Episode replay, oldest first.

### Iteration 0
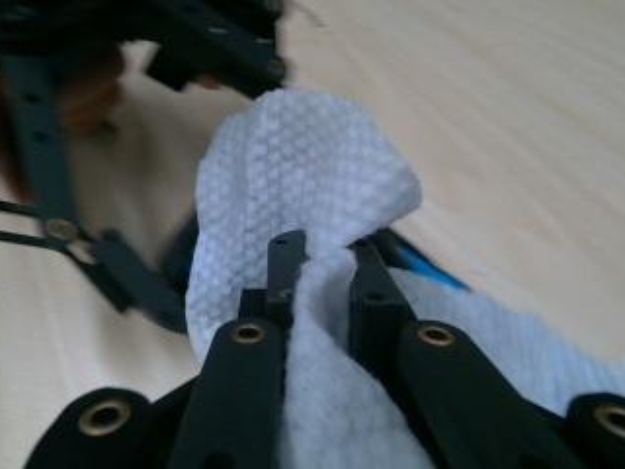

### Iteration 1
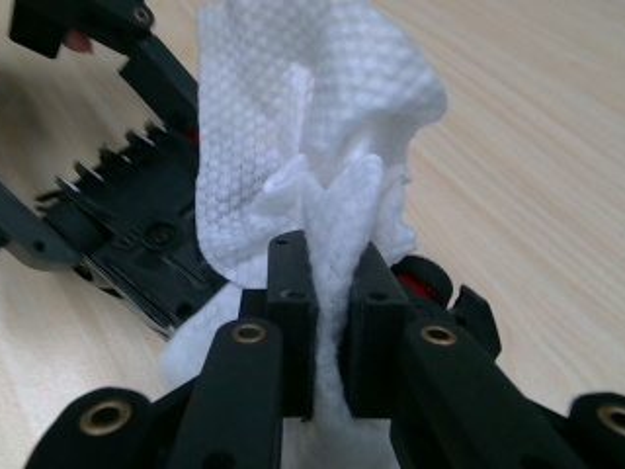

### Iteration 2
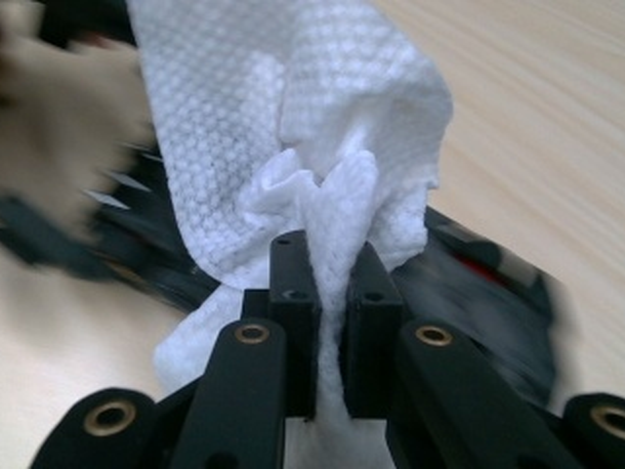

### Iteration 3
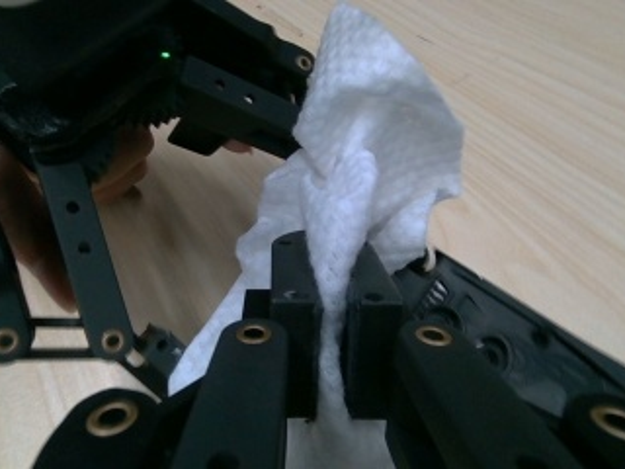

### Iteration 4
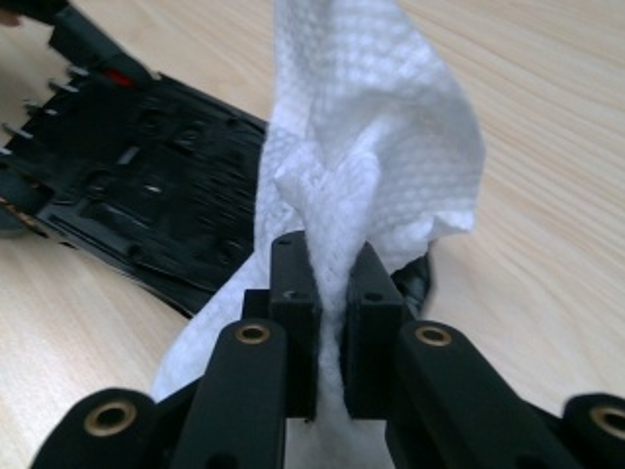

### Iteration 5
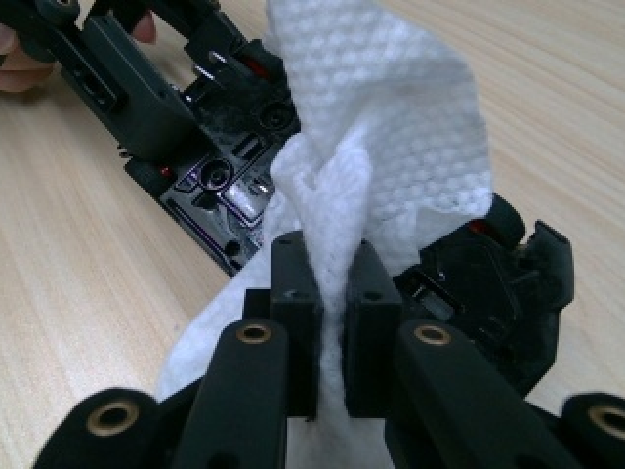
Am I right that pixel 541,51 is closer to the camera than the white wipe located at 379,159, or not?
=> no
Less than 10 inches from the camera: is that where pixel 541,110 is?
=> yes
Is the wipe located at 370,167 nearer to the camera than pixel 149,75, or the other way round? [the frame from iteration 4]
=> The wipe located at 370,167 is nearer the lens.
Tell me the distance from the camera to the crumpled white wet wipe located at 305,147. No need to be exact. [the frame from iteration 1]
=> About 4 inches from the camera.
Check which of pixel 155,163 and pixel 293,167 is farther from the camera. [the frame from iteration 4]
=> Pixel 155,163 is the more distant one.
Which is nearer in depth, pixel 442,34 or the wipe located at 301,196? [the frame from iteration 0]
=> The closer one is the wipe located at 301,196.
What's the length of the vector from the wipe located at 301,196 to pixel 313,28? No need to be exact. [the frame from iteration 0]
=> Best guess: 8 inches.
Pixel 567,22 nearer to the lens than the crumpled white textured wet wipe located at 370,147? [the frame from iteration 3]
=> no
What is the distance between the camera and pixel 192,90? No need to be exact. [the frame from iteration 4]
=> Roughly 6 inches.
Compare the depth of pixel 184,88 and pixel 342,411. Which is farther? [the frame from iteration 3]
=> Pixel 184,88 sits farther back.
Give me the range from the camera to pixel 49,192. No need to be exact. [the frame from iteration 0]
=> The camera is 4 inches from pixel 49,192.
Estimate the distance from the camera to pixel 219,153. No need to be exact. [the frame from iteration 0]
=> That's 4 inches.
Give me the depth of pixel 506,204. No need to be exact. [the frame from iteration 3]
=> Maybe 7 inches.
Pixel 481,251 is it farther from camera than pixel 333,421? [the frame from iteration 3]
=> yes
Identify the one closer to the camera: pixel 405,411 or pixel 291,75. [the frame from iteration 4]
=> Pretty sure it's pixel 405,411.
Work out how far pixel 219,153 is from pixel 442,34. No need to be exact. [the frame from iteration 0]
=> approx 8 inches
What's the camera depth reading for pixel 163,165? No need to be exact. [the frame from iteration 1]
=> Roughly 6 inches.
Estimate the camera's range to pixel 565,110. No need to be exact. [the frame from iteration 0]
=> Approximately 8 inches.
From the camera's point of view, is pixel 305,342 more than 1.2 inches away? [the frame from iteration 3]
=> yes
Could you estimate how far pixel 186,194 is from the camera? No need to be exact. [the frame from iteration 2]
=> I'd say 4 inches.
